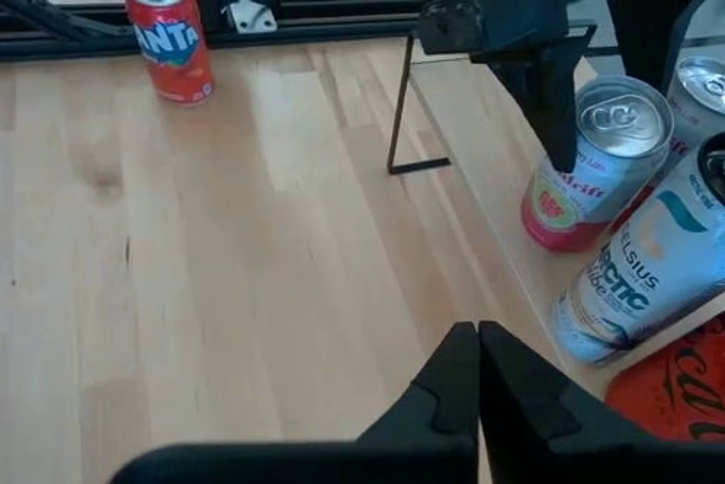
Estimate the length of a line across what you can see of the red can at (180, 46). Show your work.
Physical span ≈ 6.2 cm
Edge pixels: (144, 56), (204, 41)
Span in the image = √((204 − 144)² + (56 − 41)²) = 62 px
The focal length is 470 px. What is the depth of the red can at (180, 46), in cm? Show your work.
Distance = focal length × physical span ÷ span in the image = 470 × 6.2 ÷ 62 = 47.0 cm
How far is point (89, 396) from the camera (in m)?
0.375
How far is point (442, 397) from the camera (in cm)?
6.8
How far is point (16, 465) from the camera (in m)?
0.343
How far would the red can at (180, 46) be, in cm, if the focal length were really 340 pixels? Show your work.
Distance = focal length × physical span ÷ span in the image = 340 × 6.2 ÷ 62 = 34.0 cm
